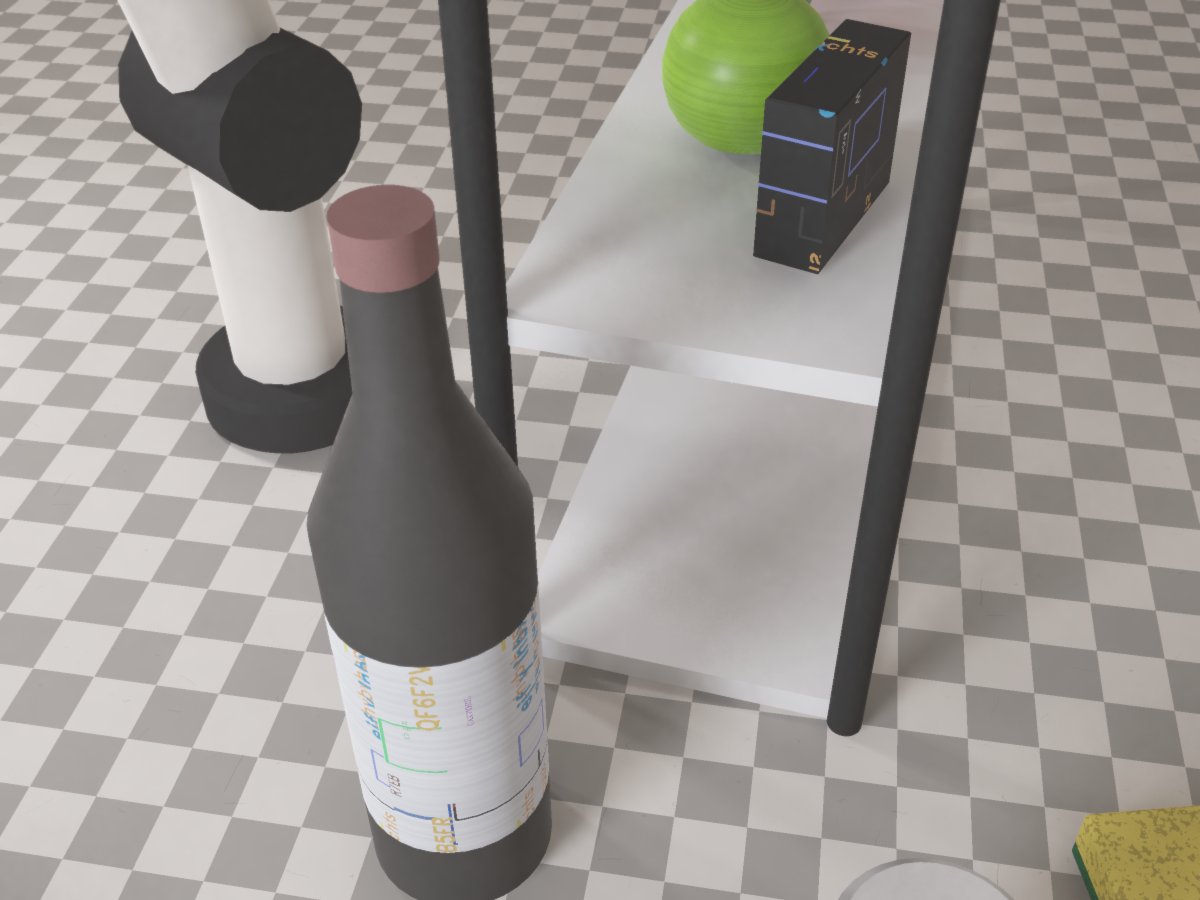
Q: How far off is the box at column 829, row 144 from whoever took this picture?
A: ~49.6 cm.
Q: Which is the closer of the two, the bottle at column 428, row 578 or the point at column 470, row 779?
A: The bottle at column 428, row 578.
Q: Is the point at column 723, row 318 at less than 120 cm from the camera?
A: Yes.
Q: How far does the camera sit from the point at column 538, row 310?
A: ~51.7 cm.
